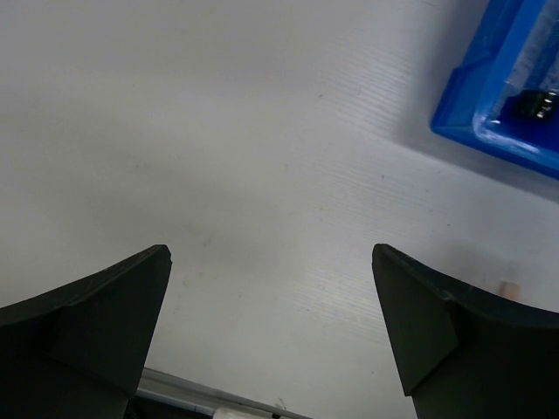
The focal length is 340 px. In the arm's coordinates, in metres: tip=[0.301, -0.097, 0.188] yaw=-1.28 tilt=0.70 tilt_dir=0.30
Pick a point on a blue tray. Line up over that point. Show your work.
Blue tray: at (511, 61)
Where the gripper would land: (276, 195)
Error right in the picture ≈ 0.151 m
Error up in the picture ≈ 0.098 m
Picture right, in the arm's axes = (cos(yaw), sin(yaw)) = (cos(-1.28), sin(-1.28)) = (0.287, -0.958)
Picture up, in the arm's axes = (-sin(yaw), cos(yaw)) = (0.958, 0.287)
Move = error right × picture right + error up × picture up = 0.151 × (0.287, -0.958) + 0.098 × (0.958, 0.287) = (0.137, -0.117) m
Goal = tip + move = (0.301, -0.097) + (0.137, -0.117) = (0.438, -0.214) m
Length of the move = √(0.137² + (-0.117)²) = 0.180 m
Already lined up (within 0.02 m)? 0.180 ≥ 0.02, so no
